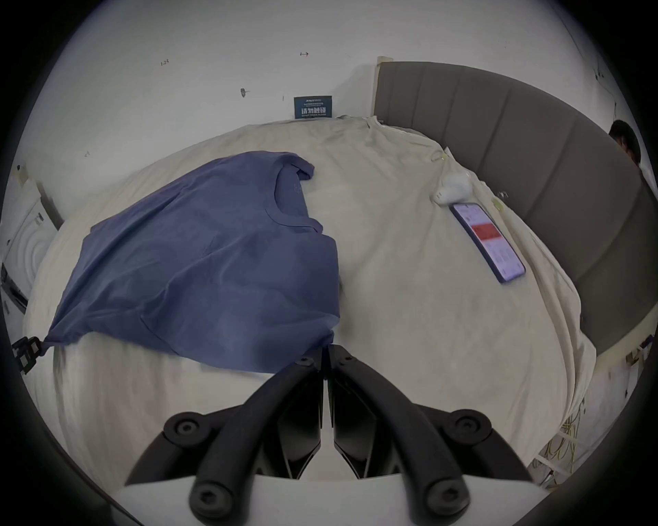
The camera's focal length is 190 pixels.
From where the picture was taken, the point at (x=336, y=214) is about 267 millimeters away.
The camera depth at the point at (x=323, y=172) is 345 millimeters.
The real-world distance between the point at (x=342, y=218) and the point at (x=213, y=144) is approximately 627 millimeters.
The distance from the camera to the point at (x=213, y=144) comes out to 534 millimeters.
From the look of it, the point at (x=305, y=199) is 291 millimeters from the camera.
